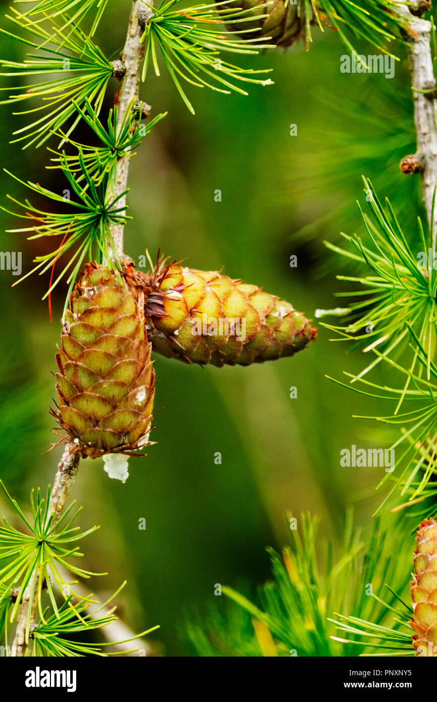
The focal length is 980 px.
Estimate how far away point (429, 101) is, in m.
0.219
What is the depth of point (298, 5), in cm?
20.6
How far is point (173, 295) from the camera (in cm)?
18.8
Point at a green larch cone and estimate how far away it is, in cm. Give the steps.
Pixel: (104, 367)
Endpoints: (100, 266), (108, 453)
Apparent size = √((108 − 100)² + (453 − 266)²) = 187 px
Actual size ≈ 3.3 cm
Distance = focal length × actual size / apparent size = 980 × 3.3 / 187 = 17.3 cm
